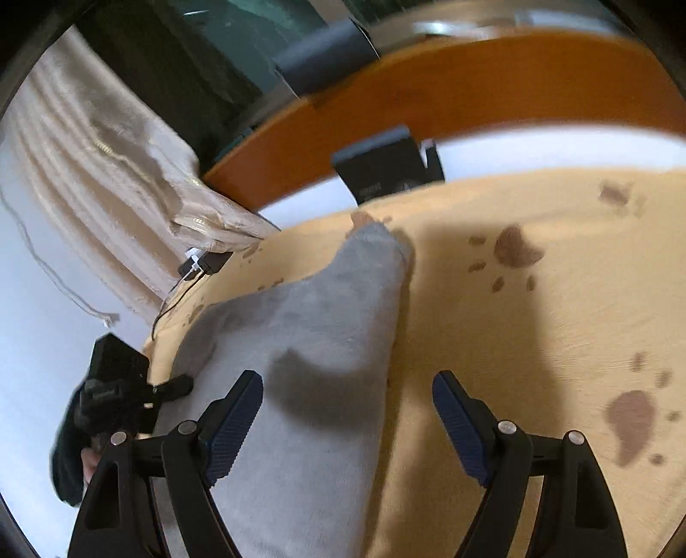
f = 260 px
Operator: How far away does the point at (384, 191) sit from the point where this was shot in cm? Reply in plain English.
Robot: The range from the camera to the point at (384, 191) is 28.5 centimetres.
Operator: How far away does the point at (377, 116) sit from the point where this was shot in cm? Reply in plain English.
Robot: The range from the camera to the point at (377, 116) is 22.7 centimetres.
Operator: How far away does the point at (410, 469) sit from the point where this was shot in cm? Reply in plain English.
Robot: The range from the camera to the point at (410, 469) is 11.4 centimetres.
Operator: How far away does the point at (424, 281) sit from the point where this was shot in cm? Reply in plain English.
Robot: The range from the camera to the point at (424, 281) is 19.2 centimetres.
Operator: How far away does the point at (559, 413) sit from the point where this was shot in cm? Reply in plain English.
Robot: The range from the camera to the point at (559, 413) is 8.8 centimetres.
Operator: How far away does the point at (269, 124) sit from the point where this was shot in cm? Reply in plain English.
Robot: The range from the camera to the point at (269, 124) is 26.5 centimetres.
